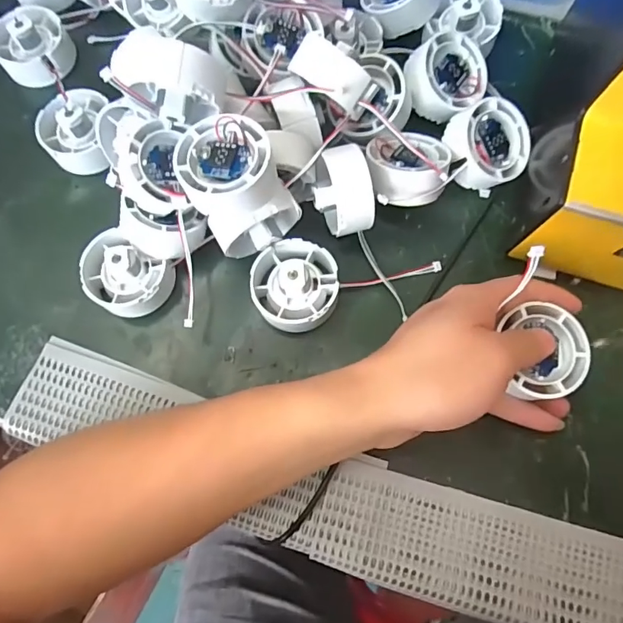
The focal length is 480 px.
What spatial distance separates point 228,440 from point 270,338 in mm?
97

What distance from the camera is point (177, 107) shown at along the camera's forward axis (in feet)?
0.869

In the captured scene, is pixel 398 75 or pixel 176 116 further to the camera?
pixel 398 75

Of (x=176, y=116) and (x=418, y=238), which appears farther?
(x=418, y=238)

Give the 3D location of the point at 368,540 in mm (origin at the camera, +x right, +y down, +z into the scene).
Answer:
(32, 129, 269)

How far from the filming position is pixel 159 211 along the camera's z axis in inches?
11.51

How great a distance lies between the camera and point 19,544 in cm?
22.3

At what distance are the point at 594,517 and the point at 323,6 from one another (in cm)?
35.8

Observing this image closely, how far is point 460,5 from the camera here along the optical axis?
1.110 feet

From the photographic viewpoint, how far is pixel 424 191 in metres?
0.296

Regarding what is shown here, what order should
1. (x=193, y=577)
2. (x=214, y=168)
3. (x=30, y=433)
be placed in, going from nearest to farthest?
(x=214, y=168)
(x=30, y=433)
(x=193, y=577)

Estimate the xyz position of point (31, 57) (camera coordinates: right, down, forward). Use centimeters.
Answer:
(-20.9, -19.0, 35.1)

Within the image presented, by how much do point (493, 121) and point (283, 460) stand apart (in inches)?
9.90

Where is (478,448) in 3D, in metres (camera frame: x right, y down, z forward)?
(0.100, 0.083, 0.290)

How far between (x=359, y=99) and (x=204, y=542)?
432mm

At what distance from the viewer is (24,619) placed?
21.9 centimetres

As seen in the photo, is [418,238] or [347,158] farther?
[418,238]

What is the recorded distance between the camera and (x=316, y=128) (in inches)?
11.73

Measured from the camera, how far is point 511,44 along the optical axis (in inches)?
14.37

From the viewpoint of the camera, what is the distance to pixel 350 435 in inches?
8.71

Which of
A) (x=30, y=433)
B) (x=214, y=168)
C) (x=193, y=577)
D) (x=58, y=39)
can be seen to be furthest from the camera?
(x=193, y=577)

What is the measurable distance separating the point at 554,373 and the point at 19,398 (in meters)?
0.317

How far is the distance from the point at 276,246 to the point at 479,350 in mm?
138
